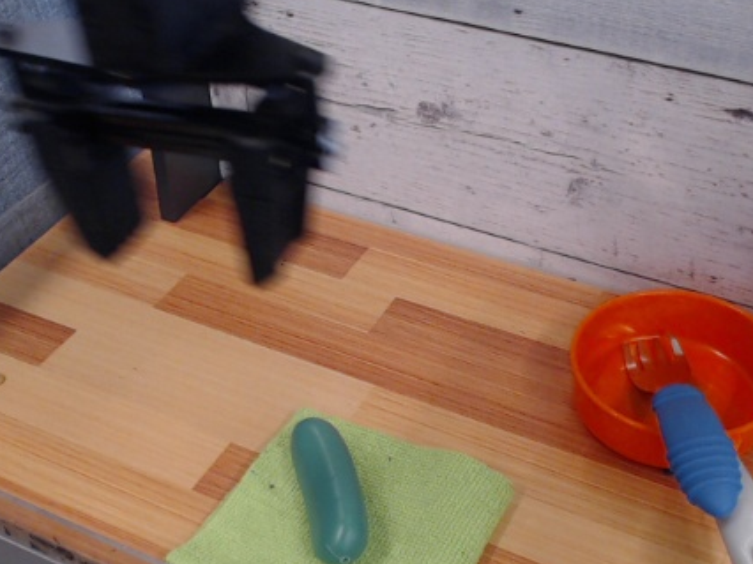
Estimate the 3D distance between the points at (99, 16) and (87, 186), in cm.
5.8
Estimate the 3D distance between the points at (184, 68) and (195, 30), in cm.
1.1
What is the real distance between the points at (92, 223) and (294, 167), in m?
0.071
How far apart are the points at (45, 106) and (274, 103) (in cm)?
6.9
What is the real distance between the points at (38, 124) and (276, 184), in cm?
7.3
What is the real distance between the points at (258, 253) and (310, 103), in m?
0.049
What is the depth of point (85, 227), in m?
0.331
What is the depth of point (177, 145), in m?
0.307
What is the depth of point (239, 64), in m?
0.283
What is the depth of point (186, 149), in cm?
30.7
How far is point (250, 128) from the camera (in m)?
0.288
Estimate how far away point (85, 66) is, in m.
0.291
